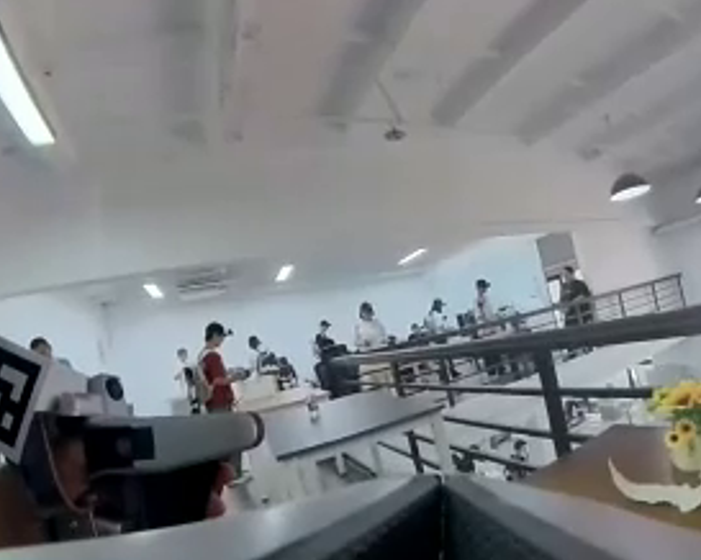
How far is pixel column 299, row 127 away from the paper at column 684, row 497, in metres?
4.914 m.
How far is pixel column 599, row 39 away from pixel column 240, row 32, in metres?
3.890 m.
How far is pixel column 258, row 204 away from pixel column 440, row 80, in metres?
2.565 m.
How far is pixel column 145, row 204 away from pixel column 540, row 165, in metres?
5.599 m.
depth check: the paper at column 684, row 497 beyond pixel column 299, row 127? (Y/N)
N.
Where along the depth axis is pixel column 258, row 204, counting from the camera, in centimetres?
434.8 cm.
